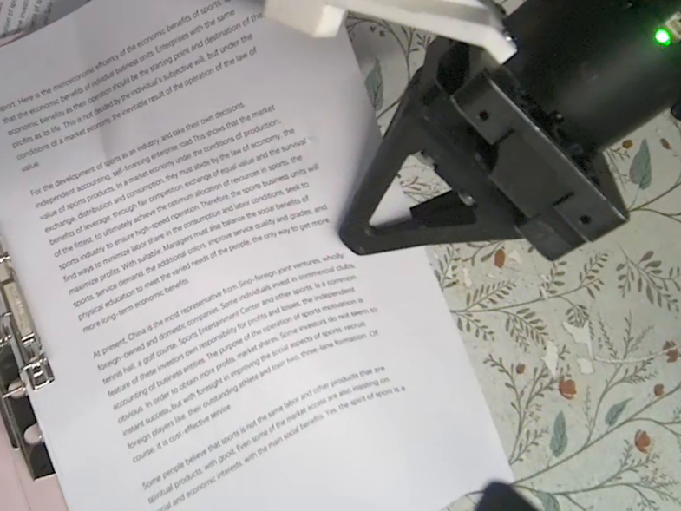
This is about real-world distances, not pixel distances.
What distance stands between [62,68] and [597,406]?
0.36 meters

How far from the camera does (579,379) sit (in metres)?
0.41

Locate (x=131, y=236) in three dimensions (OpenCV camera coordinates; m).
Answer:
(-0.109, -0.008, 0.290)

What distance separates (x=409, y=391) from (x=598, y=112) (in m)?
0.18

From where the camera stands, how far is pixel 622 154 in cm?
44.7

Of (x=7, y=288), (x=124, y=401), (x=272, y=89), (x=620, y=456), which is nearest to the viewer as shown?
(x=7, y=288)

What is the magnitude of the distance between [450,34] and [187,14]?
156 millimetres

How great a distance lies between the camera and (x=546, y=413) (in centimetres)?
39.7

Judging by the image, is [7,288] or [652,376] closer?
[7,288]

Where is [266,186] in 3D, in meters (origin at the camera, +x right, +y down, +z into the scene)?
(-0.042, -0.036, 0.324)

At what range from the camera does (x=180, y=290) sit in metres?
0.30

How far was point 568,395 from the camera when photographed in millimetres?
406

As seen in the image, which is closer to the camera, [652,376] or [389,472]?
[389,472]

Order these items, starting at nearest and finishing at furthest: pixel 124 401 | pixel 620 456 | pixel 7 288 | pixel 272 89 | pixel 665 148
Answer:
pixel 7 288
pixel 124 401
pixel 272 89
pixel 620 456
pixel 665 148

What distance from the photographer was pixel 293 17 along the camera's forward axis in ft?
0.74

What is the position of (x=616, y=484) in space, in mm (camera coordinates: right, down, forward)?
(151, 121, 414)

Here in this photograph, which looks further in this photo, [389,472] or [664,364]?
[664,364]

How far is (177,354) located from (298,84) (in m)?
0.15

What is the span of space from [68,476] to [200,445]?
0.218 ft

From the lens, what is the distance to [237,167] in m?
0.32

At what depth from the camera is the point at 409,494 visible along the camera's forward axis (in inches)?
13.79

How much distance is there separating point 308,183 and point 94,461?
176mm

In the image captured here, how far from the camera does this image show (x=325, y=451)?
1.080ft
